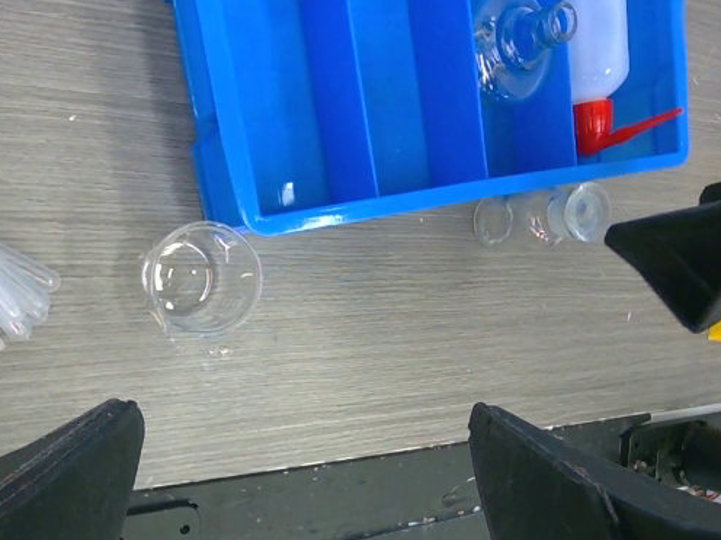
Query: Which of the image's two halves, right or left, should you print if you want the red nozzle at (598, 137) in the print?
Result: right
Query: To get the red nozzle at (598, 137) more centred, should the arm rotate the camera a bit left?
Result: no
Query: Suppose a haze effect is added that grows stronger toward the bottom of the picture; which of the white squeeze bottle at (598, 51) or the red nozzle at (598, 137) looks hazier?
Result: the red nozzle
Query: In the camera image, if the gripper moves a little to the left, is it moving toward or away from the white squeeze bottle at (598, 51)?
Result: away from
